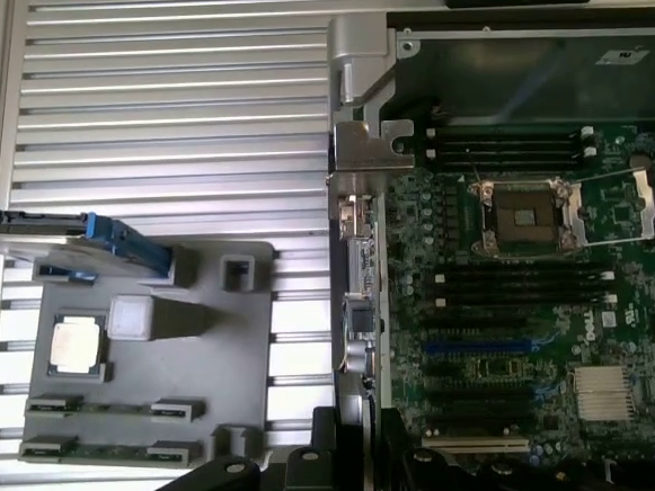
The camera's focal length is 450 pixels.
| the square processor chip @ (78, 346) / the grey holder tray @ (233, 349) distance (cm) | 13.7 |
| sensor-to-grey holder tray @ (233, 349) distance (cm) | 40.1 |
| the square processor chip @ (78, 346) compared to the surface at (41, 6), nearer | square processor chip @ (78, 346) |
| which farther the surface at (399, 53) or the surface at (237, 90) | surface at (237, 90) |
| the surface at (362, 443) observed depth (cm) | 11.9 |
